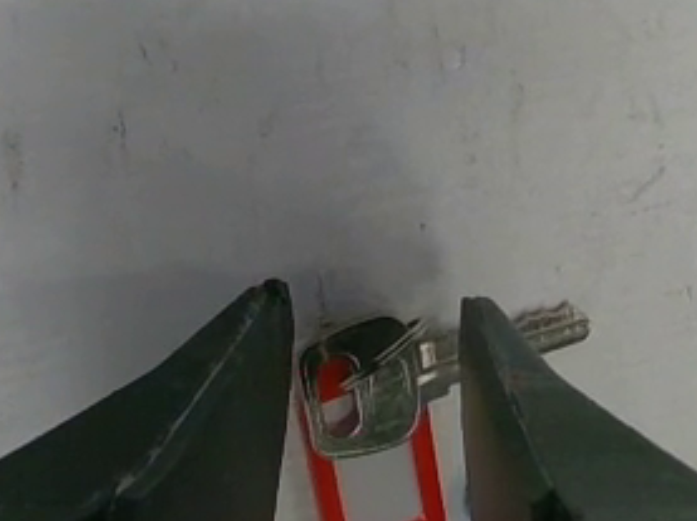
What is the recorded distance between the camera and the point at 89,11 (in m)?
0.136

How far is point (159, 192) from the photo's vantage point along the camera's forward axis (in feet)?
0.486

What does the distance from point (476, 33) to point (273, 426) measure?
66mm

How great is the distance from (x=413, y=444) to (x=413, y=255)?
0.035m

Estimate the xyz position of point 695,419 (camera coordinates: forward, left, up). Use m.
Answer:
(0.189, -0.067, -0.030)

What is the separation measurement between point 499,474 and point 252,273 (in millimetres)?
80

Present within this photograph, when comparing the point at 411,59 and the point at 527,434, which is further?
the point at 411,59

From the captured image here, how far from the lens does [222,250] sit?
15.4 centimetres

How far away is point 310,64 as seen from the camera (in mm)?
146

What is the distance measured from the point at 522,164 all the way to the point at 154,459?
0.091m

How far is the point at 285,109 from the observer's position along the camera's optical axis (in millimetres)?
148

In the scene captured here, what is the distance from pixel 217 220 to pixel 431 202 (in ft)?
0.111

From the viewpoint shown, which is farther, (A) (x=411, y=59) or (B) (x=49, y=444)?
(A) (x=411, y=59)

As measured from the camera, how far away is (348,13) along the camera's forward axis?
144mm

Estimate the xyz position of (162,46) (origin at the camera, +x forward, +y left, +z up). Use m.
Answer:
(0.140, 0.026, 0.030)

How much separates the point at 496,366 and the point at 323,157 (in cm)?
5.4

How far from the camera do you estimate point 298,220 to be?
0.507ft

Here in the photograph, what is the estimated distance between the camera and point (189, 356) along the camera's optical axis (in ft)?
0.380

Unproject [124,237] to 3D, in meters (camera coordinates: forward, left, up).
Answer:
(0.149, 0.033, 0.004)

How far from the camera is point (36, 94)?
0.139 metres
